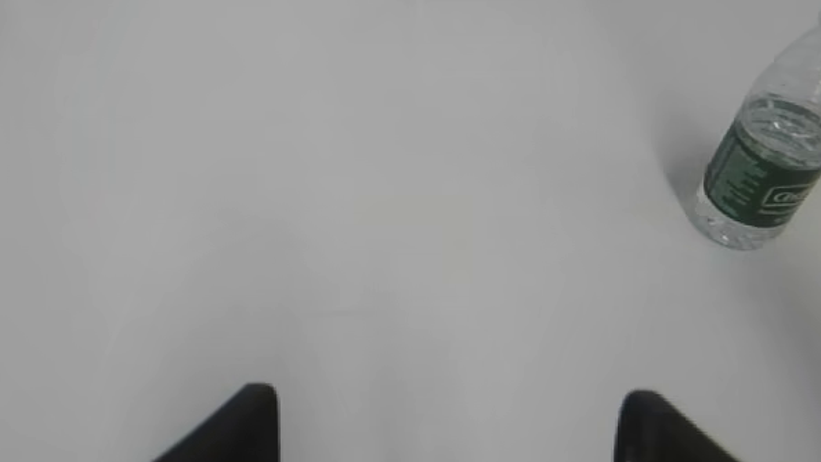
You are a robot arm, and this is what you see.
Give the distance from the end effector fingertips to the bottle. about 29.1 cm
